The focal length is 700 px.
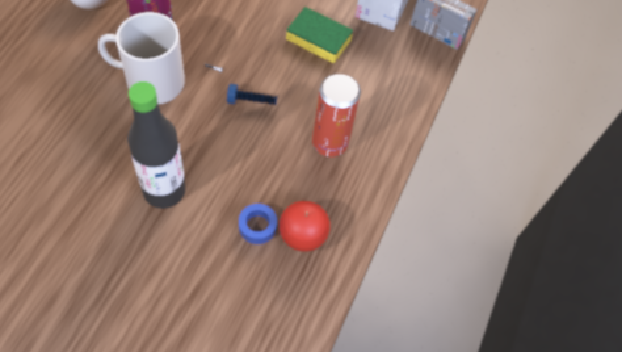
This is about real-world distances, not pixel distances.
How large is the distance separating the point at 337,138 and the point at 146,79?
28.2 centimetres

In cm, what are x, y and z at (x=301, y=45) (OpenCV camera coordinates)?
(-1.6, -20.6, 108.9)

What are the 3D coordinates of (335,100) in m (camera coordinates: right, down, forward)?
(0.030, -0.097, 0.887)

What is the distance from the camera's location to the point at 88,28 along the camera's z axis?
42.57 inches

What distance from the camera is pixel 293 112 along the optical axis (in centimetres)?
103.4

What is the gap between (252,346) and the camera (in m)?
0.865

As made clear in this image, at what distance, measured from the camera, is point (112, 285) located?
0.886m

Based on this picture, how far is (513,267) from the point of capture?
177.6cm

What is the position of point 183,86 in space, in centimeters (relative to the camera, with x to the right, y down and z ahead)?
(-19.4, -13.6, 103.9)

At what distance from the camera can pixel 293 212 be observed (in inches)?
35.15

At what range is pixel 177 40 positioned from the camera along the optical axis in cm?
95.1

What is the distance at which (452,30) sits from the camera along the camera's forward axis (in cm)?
108.9

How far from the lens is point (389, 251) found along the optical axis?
1871 mm
